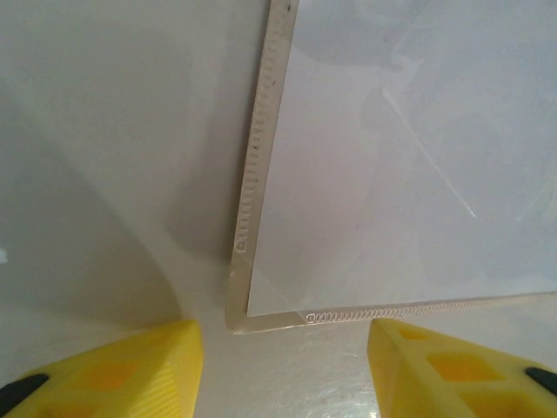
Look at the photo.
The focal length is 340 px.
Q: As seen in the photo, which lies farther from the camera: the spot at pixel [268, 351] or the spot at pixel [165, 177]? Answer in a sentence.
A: That's the spot at pixel [268, 351].
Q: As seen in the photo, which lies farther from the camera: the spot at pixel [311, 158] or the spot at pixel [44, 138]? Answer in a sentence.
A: That's the spot at pixel [311, 158].
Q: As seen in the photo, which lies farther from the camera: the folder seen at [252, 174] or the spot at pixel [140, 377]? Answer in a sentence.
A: That's the folder seen at [252, 174].
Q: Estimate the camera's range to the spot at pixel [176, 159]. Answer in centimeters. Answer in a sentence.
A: It's about 7.8 cm away.
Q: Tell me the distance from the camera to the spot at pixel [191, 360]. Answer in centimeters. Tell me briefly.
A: Roughly 8.4 cm from the viewpoint.
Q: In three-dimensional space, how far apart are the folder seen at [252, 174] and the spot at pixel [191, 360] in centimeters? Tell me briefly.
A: Approximately 4.9 cm.
